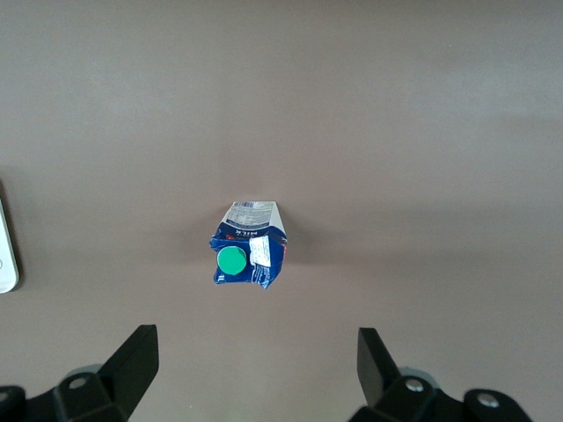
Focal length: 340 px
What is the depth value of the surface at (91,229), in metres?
0.579 m
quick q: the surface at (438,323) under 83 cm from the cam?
Yes
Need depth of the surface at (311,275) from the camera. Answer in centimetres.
59.6 cm
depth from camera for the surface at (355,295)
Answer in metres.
0.604 m
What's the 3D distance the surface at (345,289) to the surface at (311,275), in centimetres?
6.5 cm
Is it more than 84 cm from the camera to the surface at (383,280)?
No
